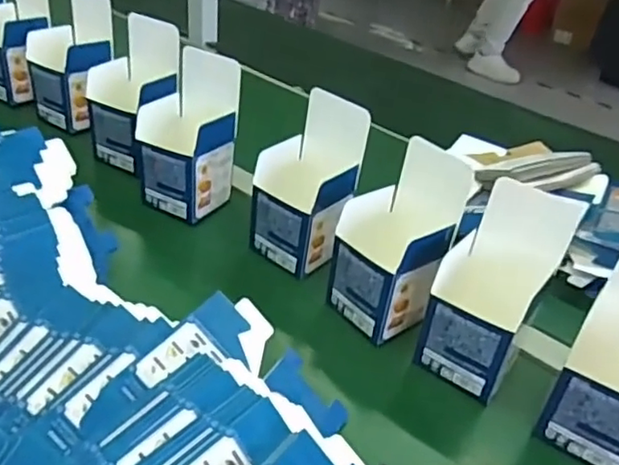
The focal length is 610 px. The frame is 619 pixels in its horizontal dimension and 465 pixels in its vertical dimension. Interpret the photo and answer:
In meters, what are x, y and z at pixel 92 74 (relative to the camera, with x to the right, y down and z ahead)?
(-0.282, -0.205, 0.793)

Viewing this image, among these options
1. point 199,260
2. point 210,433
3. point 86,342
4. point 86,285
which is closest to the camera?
point 210,433

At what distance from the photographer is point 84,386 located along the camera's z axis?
430 mm

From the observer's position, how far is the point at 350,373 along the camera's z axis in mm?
653

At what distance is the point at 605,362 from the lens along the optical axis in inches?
20.75

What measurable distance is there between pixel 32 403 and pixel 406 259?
330mm

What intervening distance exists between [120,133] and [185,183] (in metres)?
0.155

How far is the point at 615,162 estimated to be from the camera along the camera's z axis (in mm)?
1059

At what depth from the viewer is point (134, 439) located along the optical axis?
1.321ft

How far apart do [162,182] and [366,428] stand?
37.0cm

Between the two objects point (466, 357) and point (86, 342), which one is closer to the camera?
point (86, 342)

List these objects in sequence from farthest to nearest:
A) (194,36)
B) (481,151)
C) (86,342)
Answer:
(194,36) → (481,151) → (86,342)

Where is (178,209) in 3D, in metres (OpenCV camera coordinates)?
(-0.160, -0.028, 0.747)

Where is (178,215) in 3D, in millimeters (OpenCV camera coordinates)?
(-160, -21, 748)

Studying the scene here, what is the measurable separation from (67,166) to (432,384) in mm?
449

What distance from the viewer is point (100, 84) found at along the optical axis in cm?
80.2

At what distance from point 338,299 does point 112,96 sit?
0.422 metres

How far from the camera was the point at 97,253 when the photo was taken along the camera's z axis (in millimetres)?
656

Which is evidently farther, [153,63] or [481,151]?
[481,151]

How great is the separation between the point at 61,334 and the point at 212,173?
0.329 metres

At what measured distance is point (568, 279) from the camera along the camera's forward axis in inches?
27.96

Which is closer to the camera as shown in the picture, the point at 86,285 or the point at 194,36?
the point at 86,285

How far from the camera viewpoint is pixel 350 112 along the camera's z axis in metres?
0.649
